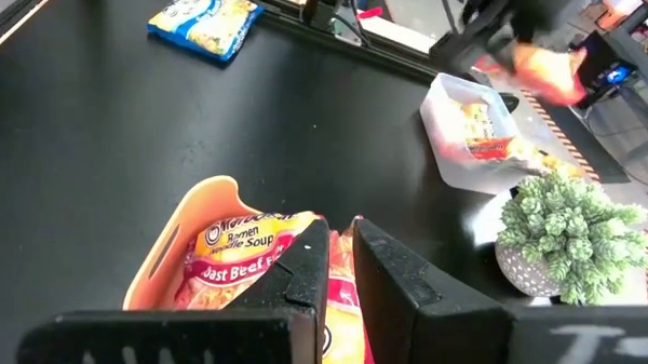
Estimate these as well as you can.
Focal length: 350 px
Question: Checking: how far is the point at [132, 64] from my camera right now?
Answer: It's about 416 mm away.

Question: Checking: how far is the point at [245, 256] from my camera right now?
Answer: It's about 237 mm away.

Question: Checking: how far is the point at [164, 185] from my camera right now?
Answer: It's about 341 mm away.

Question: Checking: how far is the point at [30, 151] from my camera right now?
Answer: It's about 310 mm away.

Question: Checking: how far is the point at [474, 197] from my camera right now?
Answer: It's about 512 mm away.

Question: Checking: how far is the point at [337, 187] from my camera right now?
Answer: It's about 425 mm away.

